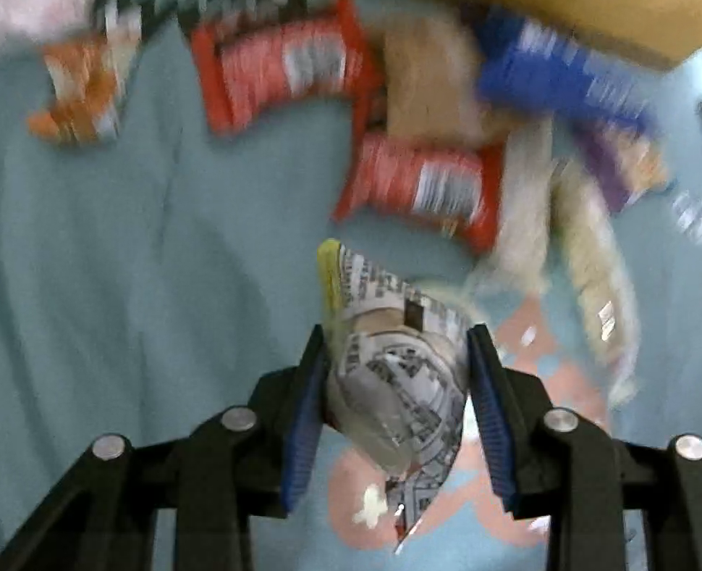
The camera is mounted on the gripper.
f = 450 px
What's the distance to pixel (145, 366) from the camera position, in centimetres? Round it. 18 cm
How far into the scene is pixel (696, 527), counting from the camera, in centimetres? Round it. 4 cm
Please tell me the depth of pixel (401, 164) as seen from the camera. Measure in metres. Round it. 0.19 m
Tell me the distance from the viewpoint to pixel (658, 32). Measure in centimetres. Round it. 21 cm
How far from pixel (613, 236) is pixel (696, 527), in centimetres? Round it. 22 cm
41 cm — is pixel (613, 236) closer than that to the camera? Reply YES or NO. YES
